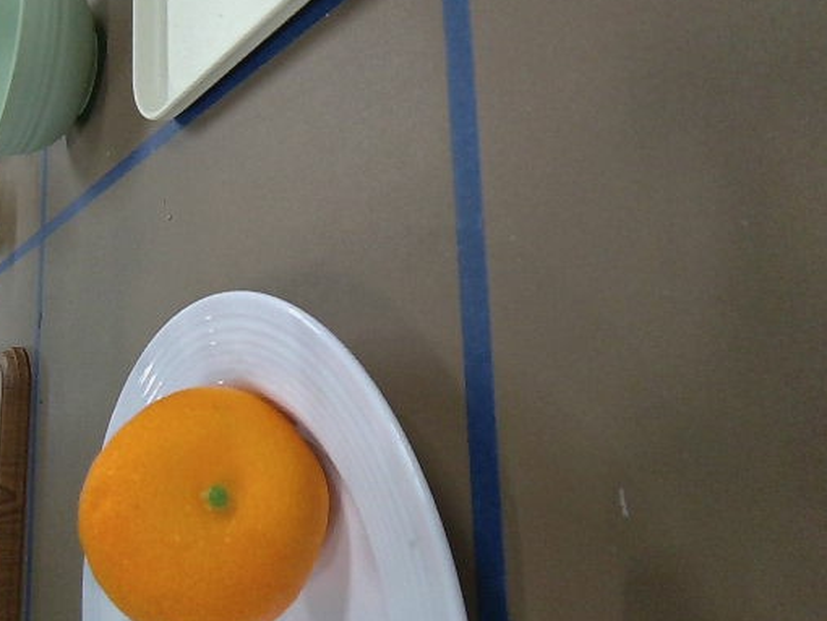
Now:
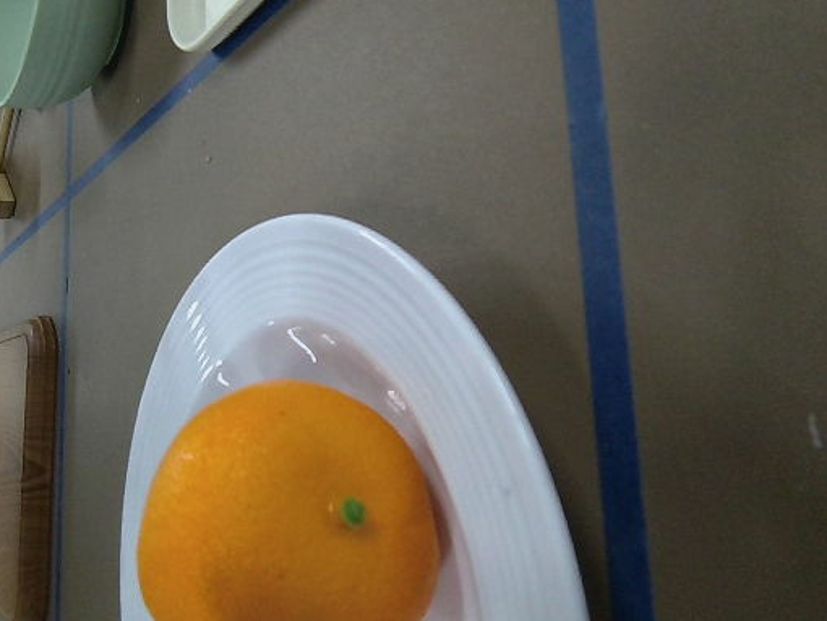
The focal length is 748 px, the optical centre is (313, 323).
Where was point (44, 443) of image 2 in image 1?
[17, 469]
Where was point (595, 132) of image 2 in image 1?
[477, 237]
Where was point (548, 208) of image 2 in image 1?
[441, 297]
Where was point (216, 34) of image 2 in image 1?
[177, 106]
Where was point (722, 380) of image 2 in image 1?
[563, 455]
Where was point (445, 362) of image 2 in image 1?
[345, 433]
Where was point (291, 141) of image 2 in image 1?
[239, 211]
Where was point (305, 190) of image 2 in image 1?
[251, 256]
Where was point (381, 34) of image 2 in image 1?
[315, 126]
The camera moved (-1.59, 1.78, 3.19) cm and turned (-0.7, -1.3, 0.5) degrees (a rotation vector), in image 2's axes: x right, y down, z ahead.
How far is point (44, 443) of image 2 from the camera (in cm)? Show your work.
Match in image 1: (17, 469)
Lens distortion: small
Without the rotation = (17, 469) rotated by (0.7, 1.3, -0.5) degrees = (38, 461)
Parallax in y = 461 − 443 = 18 px
Pixels from centre = 461 − 323 = 138 px
Depth = (focal length × move down − pixels from centre × move ahead) ÷ parallax = (748 × 1.78 − 138 × 3.19) ÷ 18 = (1331.44 − 440.22) ÷ 18 = 891.22 ÷ 18 = 49.5 cm
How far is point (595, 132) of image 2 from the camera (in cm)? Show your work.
Match in image 1: (477, 237)
Lens distortion: small
Without the rotation = (477, 237) rotated by (0.7, 1.3, -0.5) degrees = (494, 226)
Parallax in x = 494 − 595 = -101 px
Pixels from centre = 494 − 313 = 181 px
Depth = (focal length × move right − pixels from centre × move ahead) ÷ parallax = (748 × (-1.59) − 181 × 3.19) ÷ (-101) = (-1189.32 − 577.39) ÷ (-101) = -1766.71 ÷ (-101) = 17.5 cm
